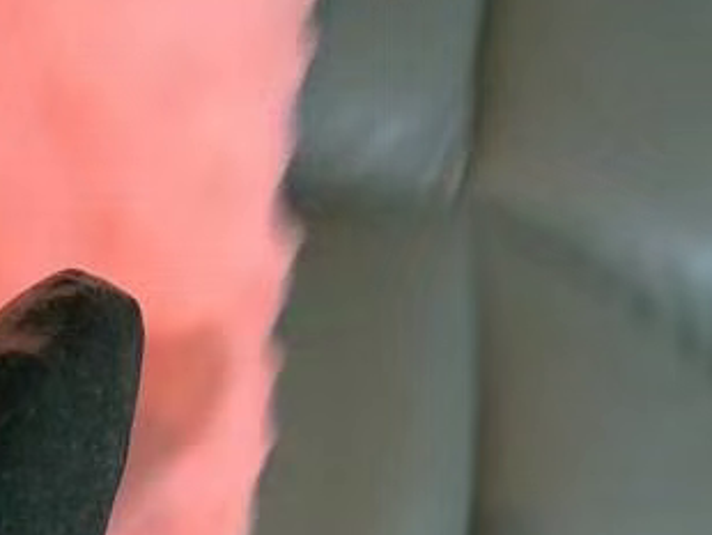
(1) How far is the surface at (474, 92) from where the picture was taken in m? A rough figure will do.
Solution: Approx. 0.32m
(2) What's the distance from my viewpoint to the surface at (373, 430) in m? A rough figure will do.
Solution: Approx. 0.25m
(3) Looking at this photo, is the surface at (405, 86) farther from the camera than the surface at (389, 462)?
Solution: Yes
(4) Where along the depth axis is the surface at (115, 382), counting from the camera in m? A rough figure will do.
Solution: Approx. 0.10m
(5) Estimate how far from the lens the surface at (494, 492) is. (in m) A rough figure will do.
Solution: Approx. 0.26m
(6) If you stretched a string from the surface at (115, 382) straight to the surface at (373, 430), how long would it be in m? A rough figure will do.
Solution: Approx. 0.15m
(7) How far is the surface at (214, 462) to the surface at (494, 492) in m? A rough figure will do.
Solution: Approx. 0.08m
